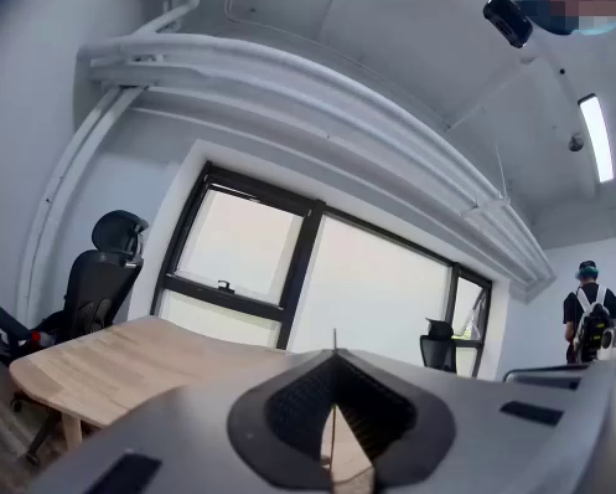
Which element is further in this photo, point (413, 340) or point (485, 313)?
point (485, 313)

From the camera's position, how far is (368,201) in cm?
121.3

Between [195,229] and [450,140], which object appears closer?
[195,229]

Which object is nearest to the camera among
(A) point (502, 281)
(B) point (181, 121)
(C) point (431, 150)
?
(C) point (431, 150)

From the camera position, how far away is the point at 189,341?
2.152 feet

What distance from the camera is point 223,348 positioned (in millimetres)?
714

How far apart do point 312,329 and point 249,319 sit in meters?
0.45

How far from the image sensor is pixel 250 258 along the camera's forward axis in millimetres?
1284

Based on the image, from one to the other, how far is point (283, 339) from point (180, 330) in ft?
2.06

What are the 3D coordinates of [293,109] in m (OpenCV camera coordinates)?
(-0.094, -0.732, 0.891)

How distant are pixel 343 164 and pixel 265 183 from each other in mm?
576

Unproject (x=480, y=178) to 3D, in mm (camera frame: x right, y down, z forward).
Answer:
(1061, -459, 860)

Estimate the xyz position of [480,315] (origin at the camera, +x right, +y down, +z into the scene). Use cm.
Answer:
(223.9, 88.2, 175.1)

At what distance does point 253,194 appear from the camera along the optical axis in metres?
1.32

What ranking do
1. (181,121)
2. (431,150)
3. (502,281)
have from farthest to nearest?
1. (502,281)
2. (181,121)
3. (431,150)

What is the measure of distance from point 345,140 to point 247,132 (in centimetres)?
62.3

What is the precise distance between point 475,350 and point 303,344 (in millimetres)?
2236

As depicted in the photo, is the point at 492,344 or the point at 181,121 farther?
the point at 492,344

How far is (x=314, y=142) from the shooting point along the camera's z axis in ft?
3.73

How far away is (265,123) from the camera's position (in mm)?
1087

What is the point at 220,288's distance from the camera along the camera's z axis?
118.2 centimetres

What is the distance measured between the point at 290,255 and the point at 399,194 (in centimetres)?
93.7

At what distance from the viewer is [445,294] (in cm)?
161.9
